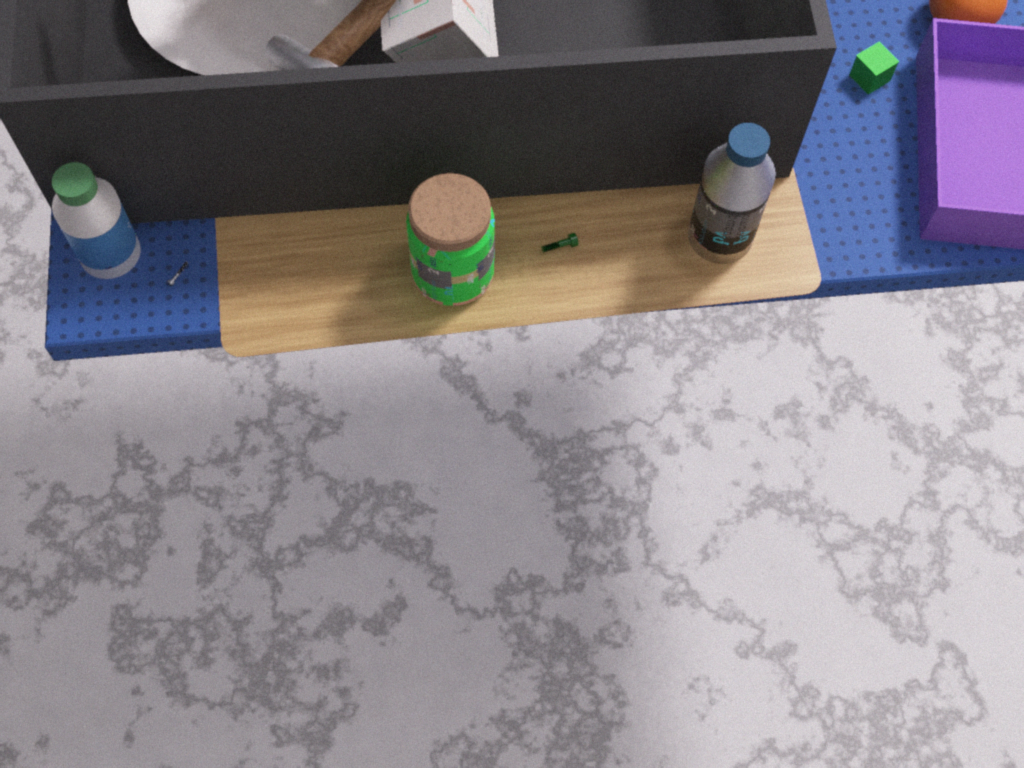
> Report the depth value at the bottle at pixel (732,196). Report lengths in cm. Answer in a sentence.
The camera is 100.5 centimetres from the bottle at pixel (732,196).
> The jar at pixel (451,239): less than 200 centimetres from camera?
yes
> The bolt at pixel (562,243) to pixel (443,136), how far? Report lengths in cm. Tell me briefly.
Close to 13.4 centimetres.
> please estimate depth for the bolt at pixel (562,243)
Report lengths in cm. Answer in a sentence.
It's 108.9 centimetres away.
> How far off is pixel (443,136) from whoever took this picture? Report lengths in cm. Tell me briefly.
Roughly 102.9 centimetres from the viewpoint.
